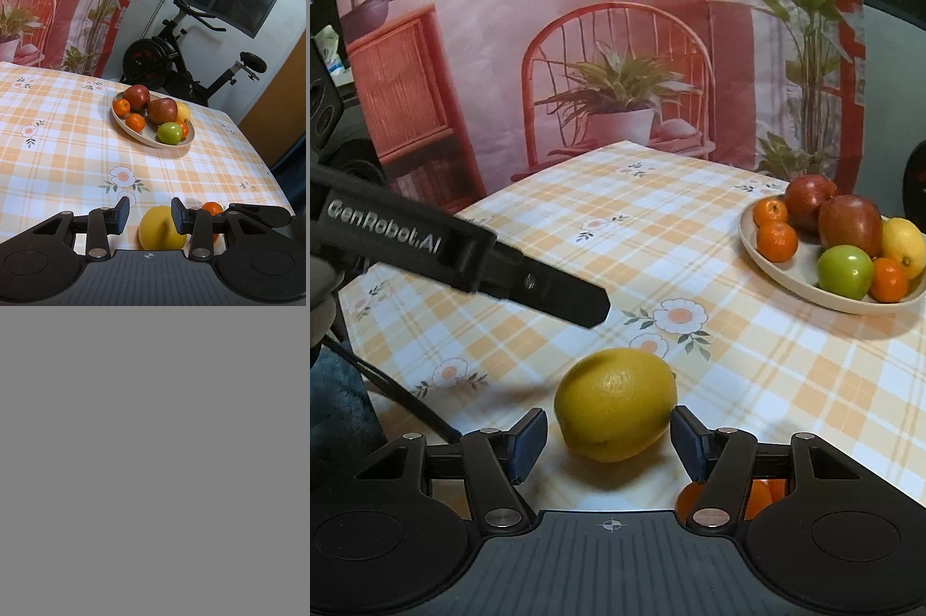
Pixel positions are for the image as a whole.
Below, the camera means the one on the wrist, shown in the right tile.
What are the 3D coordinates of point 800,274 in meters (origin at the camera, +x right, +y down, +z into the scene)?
(0.158, -0.031, 0.278)

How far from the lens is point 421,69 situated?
0.502 m

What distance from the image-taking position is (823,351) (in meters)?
0.217

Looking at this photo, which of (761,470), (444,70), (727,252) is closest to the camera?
(761,470)

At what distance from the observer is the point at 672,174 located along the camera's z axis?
19.51 inches

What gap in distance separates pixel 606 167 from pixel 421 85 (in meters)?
0.431

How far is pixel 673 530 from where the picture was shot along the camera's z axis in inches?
2.03

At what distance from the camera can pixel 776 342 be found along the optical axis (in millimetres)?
230

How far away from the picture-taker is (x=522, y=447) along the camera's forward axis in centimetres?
10.0

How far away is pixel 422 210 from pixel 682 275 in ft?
0.801

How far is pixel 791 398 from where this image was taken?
0.193 metres

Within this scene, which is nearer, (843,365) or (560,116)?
(843,365)

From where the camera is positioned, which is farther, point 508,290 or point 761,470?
point 508,290

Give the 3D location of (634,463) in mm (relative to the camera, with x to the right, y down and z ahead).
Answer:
(9, 83, 177)

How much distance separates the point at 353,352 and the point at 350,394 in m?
0.055

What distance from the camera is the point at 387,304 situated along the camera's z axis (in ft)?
1.093

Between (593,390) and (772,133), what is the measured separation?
2.863ft
